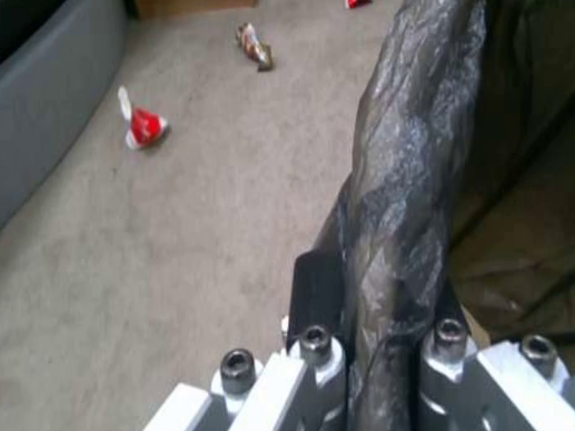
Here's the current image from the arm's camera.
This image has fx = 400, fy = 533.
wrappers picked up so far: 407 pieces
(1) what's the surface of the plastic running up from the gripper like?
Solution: It's wrinkled and shiny, with lots of creases catching the light.
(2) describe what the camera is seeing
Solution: The view looks down at a beige floor with a few crumpled wrapper-like items on it, including a red and white one and a brownish gold one. A grey curved object runs along the left edge, and a long shape covered in dark, shiny plastic stretches up the right side. White and black gripper parts with metal bolts show along the bottom.
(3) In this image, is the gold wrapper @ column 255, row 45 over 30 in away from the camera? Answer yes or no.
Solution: yes
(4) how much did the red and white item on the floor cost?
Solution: Can't tell from the photo.
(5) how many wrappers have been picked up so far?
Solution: 407 pieces have been picked up so far.
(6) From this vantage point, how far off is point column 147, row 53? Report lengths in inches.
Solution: 48.3 in
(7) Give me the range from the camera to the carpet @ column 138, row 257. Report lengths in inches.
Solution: 29.8 in
